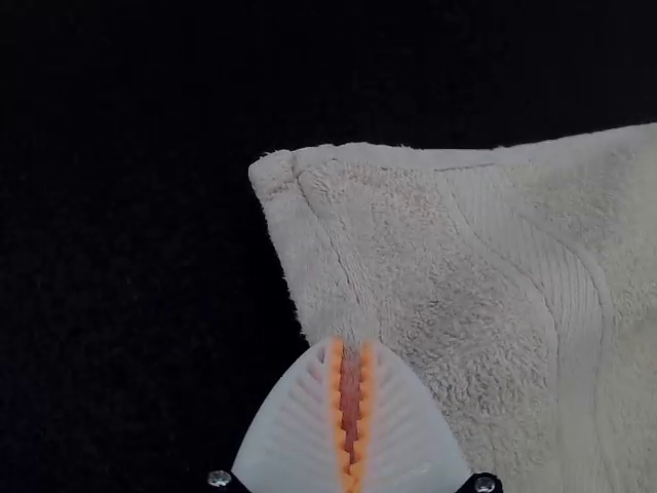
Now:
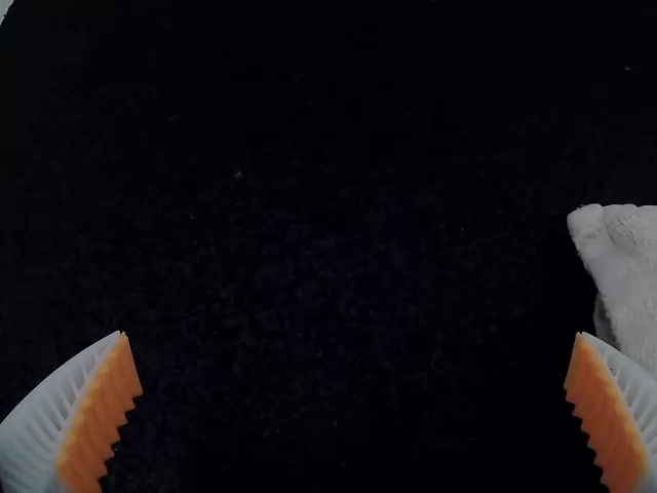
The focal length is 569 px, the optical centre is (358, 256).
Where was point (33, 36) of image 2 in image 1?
out of view
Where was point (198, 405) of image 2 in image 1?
out of view
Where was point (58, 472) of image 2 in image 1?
on the gripper
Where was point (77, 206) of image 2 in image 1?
out of view
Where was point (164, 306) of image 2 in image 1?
out of view
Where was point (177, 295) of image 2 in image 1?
out of view
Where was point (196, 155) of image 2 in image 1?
out of view
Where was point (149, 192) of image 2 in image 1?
out of view
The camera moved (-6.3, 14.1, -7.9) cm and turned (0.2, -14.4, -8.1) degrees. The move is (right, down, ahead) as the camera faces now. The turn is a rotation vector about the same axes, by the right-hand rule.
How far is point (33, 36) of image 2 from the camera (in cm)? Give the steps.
Match in image 1: out of view, so can't triangulate
Estimated depth ≈ 22.8 cm
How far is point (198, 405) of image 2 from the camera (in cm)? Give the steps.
Match in image 1: out of view, so can't triangulate
Estimated depth ≈ 14.9 cm
